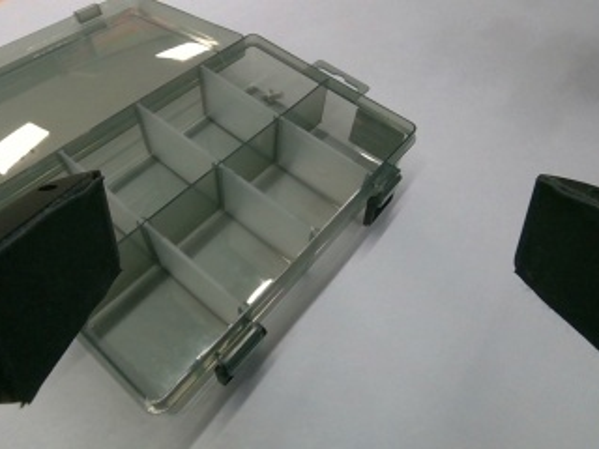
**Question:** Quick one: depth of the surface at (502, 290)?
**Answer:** 23.2 cm

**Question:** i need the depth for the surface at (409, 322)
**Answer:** 21.5 cm

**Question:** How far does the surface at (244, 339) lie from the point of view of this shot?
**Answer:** 16.8 cm

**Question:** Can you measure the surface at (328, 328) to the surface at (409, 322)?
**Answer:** 4.3 cm

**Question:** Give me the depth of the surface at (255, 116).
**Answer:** 24.5 cm

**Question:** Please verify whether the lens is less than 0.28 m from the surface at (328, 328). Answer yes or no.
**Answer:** yes

